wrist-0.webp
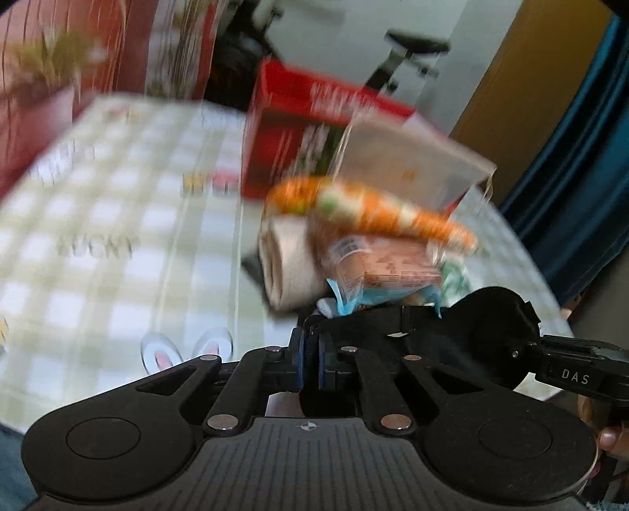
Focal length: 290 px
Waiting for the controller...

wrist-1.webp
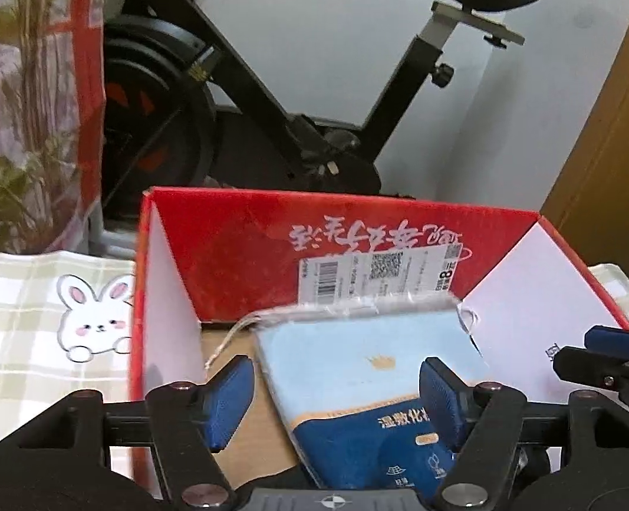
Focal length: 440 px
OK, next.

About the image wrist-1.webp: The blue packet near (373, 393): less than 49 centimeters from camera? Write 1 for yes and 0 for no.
1
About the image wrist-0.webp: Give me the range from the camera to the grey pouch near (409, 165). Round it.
27 centimeters from the camera.
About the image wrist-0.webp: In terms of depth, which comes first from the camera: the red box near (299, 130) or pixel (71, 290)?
Looks like pixel (71, 290).
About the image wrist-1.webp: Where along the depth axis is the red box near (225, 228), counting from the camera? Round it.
Roughly 27 centimeters from the viewpoint.
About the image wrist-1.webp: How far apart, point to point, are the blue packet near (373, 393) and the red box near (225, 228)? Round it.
Around 15 centimeters, point to point.
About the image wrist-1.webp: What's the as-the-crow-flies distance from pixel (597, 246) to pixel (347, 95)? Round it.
Somewhere around 76 centimeters.
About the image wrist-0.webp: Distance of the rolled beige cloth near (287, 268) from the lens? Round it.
The rolled beige cloth near (287, 268) sits about 22 centimeters away.
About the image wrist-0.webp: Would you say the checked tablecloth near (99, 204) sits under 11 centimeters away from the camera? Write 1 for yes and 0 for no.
0
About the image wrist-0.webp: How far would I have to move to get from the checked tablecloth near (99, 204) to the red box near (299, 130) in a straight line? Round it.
About 23 centimeters apart.
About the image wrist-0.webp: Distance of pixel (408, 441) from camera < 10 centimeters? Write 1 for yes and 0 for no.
1
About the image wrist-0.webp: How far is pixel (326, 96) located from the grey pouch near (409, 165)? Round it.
Just about 27 centimeters.
